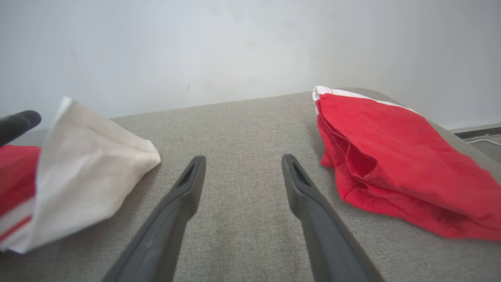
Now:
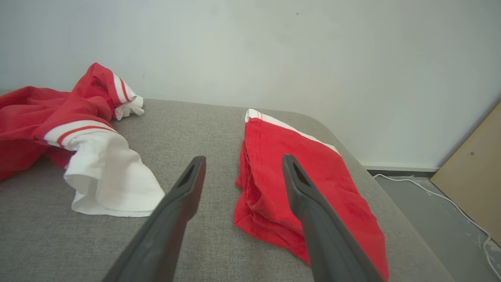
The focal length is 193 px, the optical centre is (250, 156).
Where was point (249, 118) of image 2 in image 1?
[319, 95]
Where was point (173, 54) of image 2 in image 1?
[211, 59]
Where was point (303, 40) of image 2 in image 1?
[339, 10]
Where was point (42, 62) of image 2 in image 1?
[100, 95]
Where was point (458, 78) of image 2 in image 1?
out of view
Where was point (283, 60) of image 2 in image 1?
[320, 37]
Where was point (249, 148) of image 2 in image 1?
[333, 123]
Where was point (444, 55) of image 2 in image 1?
out of view
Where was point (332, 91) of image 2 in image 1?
[378, 57]
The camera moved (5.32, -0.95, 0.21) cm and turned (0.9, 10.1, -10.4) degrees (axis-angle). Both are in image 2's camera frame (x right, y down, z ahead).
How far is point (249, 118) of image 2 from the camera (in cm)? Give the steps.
In image 1: (319, 95)
Lens distortion: small
Corrected for the turn = (319, 95) rotated by (-0.9, -10.1, 10.4) degrees = (291, 111)
Shift in x = 291 − 249 = 42 px
Pixels from centre = 291 − 250 = 41 px
Depth = (focal length × move right − pixels from centre × move ahead) ÷ shift = (193 × 5.32 − 41 × 0.21) ÷ 42 = (1026.76 − 8.61) ÷ 42 = 1018.15 ÷ 42 = 24.2 cm
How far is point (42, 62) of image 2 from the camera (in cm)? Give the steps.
In image 1: (100, 95)
Lens distortion: too large to triangulate
Depth ≈ 44.4 cm
